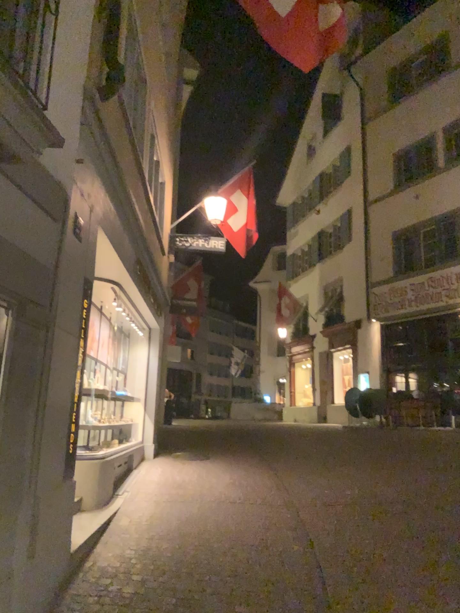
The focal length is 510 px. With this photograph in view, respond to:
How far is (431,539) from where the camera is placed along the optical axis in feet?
14.6

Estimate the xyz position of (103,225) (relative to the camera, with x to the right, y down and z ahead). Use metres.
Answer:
(-1.14, -0.68, 4.63)

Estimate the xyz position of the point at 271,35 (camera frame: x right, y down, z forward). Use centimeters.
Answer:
(31, -199, 386)

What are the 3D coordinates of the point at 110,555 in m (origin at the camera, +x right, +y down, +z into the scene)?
(-0.92, 1.97, 3.95)

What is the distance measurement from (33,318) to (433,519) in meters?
4.18

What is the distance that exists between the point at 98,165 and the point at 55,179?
118 cm

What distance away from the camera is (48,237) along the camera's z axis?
300 centimetres

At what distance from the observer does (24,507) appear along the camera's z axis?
2.77 metres

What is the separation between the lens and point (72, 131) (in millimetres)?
3301

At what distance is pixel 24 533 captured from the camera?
9.14ft

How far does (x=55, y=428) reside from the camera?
10.6 ft

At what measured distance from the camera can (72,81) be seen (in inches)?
128

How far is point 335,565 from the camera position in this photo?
4.00 m

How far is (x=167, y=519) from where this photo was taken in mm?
4863

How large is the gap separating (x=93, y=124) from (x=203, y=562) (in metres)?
3.46

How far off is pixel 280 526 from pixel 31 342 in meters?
3.12
